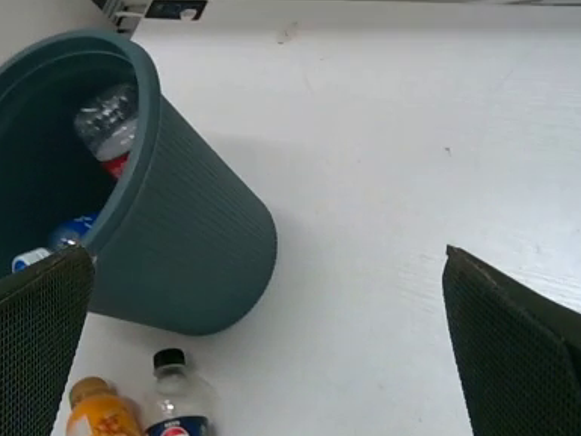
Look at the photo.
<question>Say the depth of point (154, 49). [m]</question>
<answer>Approximately 0.808 m.</answer>
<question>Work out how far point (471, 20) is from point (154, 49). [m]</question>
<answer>approx 0.431 m</answer>
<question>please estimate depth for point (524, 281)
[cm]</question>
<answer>About 48.0 cm from the camera.</answer>
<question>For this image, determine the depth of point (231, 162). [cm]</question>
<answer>I'd estimate 66.8 cm.</answer>
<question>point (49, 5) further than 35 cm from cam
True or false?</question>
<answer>true</answer>
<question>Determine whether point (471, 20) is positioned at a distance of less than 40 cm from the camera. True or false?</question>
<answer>false</answer>
